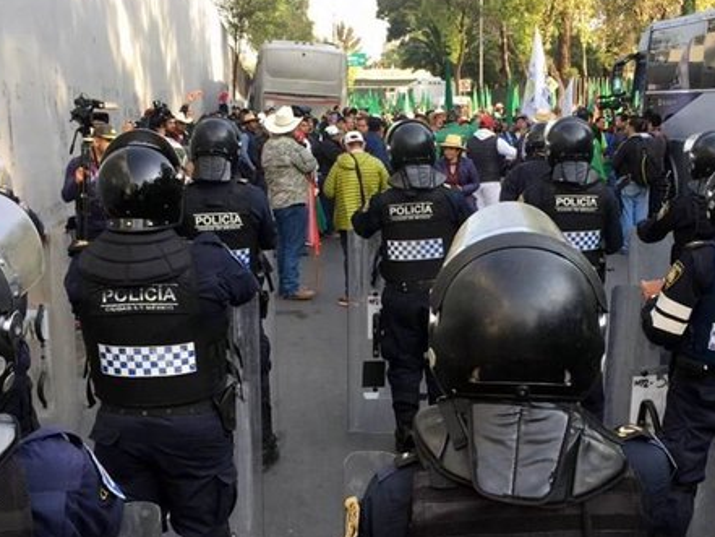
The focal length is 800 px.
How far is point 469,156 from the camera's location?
10.5 meters

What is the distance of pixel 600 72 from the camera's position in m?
39.5

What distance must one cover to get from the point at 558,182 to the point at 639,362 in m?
1.86

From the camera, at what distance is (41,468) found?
171 centimetres

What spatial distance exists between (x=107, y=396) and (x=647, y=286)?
8.67 ft

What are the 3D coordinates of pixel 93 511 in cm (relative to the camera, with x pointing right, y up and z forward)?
(-57, -53, 177)

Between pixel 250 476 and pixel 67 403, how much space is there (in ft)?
6.25

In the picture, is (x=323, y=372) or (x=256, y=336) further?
(x=323, y=372)

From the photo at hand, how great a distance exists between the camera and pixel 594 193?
17.7 ft

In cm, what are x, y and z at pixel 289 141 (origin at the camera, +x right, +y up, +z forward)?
(-73, 137, 884)

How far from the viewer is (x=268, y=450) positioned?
17.0 ft

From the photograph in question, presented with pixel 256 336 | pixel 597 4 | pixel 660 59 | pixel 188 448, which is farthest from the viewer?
pixel 597 4

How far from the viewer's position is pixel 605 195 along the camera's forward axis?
5.38 metres

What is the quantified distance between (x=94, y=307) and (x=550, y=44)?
1229 inches

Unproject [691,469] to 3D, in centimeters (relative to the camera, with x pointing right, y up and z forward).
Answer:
(149, -89, 348)

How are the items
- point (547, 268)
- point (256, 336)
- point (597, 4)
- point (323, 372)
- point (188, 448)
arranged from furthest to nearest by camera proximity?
1. point (597, 4)
2. point (323, 372)
3. point (256, 336)
4. point (188, 448)
5. point (547, 268)

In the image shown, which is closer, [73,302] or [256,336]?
[73,302]

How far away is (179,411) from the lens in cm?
305

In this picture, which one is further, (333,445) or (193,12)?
(193,12)

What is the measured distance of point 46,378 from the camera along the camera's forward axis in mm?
4787

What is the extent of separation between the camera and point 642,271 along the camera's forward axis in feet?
26.9

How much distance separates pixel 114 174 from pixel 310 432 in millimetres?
3034

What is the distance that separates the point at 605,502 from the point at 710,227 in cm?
440
